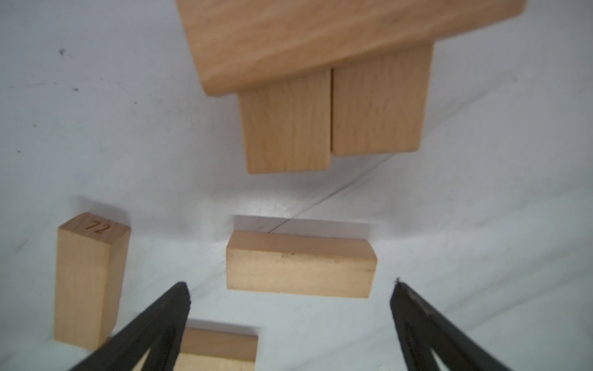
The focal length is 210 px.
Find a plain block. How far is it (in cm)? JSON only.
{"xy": [93, 238], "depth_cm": 9.9}
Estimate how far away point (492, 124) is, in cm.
9.6
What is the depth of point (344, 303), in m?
0.130
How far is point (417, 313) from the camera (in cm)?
7.6
